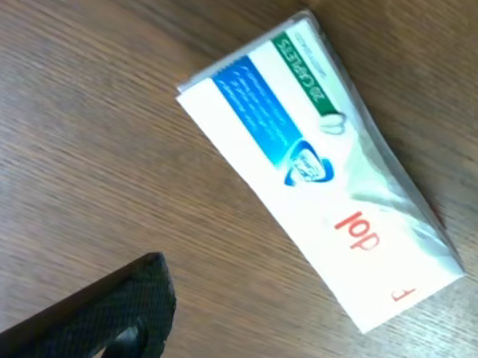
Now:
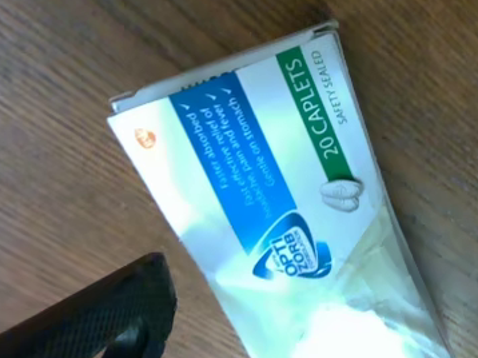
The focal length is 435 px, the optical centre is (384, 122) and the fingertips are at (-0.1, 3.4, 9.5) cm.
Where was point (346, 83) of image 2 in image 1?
[321, 49]
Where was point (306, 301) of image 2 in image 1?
[323, 198]
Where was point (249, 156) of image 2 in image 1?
[266, 108]
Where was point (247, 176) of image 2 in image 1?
[268, 121]
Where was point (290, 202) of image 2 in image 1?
[298, 133]
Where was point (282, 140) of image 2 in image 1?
[285, 94]
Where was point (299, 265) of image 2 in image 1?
[313, 174]
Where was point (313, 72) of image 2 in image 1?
[296, 46]
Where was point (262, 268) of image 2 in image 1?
[289, 179]
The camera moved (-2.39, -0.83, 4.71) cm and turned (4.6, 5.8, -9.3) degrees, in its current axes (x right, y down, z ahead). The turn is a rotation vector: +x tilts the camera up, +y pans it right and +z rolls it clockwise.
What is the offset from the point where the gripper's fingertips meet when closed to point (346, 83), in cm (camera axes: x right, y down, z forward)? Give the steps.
Match in image 1: (321, 49)
Lens distortion: small
Corrected for the turn = (321, 49) rotated by (-4.6, -5.8, 9.3) degrees = (286, 71)
Parallax in x = 286 - 346 = -60 px
Pixels from centre = 286 - 384 = -98 px
Depth = (focal length · move right - pixels from centre · move ahead) / parallax = (435 · (-2.39) - (-98) · 4.71) / (-60) = (-1039.65 - (-461.58)) / (-60) = -578.07 / (-60) = 9.6 cm
Right of the camera = (x - centre x) · depth / focal length = (346 - 384) · 9.6 / 435 = -0.8 cm
Down from the camera = (y - centre y) · depth / focal length = (83 - 122) · 9.6 / 435 = -0.9 cm
From the fingertips = (right, down, depth) - fingertips = (-0.8, -0.9, 9.6) - (-0.1, 3.4, 9.5) = (-0.7, -4.3, 0.1) cm
Is that point where the fingertips would close? no
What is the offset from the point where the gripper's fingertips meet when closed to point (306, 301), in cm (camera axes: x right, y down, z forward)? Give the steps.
Match in image 1: (323, 198)
Lens distortion: small
Corrected for the turn = (323, 198) rotated by (-4.6, -5.8, 9.3) degrees = (261, 221)
Parallax in y = 221 - 301 = -80 px
Pixels from centre = 221 - 122 = 99 px
Depth = (focal length · move down - pixels from centre · move ahead) / parallax = (435 · (-0.83) - 99 · 4.71) / (-80) = (-361.05 - 466.29) / (-80) = -827.34 / (-80) = 10.3 cm
Right of the camera = (x - centre x) · depth / focal length = (306 - 384) · 10.3 / 435 = -1.8 cm
Down from the camera = (y - centre y) · depth / focal length = (301 - 122) · 10.3 / 435 = 4.2 cm
From the fingertips = (right, down, depth) - fingertips = (-1.8, 4.2, 10.3) - (-0.1, 3.4, 9.5) = (-1.7, 0.8, 0.8) cm
Is that point where the fingertips would close? maybe
